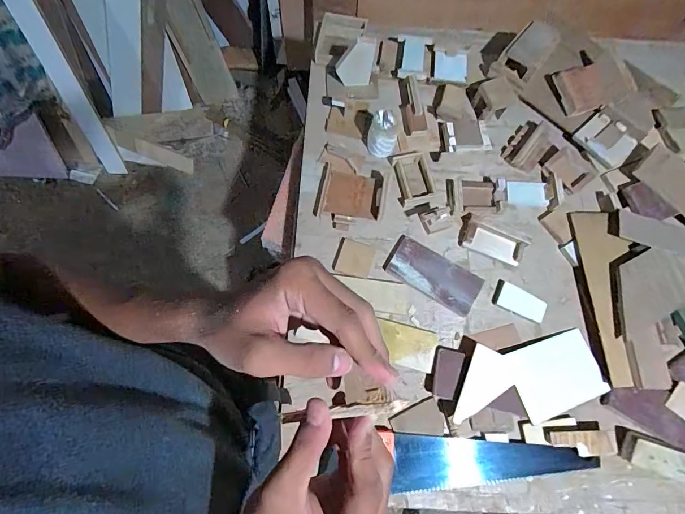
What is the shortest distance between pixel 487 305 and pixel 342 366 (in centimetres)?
64.3

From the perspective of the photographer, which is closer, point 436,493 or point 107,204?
point 436,493

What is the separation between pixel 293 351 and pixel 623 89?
1106 millimetres

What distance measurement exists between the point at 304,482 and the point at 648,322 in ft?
2.717

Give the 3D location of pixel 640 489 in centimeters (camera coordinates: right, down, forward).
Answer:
(56.8, 44.3, 71.2)

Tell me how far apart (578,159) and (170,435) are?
0.974 meters

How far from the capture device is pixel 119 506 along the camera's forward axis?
0.220m

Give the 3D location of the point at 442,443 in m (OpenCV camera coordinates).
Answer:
(0.192, 0.356, 0.713)

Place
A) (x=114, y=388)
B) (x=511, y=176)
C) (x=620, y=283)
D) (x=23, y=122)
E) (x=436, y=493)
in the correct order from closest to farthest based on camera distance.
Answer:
(x=114, y=388)
(x=436, y=493)
(x=620, y=283)
(x=511, y=176)
(x=23, y=122)

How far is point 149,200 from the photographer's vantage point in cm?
172.2

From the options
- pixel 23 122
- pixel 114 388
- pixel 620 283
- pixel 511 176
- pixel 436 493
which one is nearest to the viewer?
pixel 114 388

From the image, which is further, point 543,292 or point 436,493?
point 543,292

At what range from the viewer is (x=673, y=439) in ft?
2.367

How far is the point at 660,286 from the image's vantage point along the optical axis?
77.9cm

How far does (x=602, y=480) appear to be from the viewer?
0.712 metres

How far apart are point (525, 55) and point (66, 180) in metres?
1.907

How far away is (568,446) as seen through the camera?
0.699 m

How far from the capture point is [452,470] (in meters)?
0.699

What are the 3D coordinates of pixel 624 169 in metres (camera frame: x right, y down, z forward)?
(0.654, -0.203, 0.867)

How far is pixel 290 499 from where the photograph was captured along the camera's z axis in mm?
234

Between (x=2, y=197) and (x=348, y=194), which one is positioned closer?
(x=348, y=194)

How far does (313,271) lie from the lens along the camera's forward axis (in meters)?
0.242

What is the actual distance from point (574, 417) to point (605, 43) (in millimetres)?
946
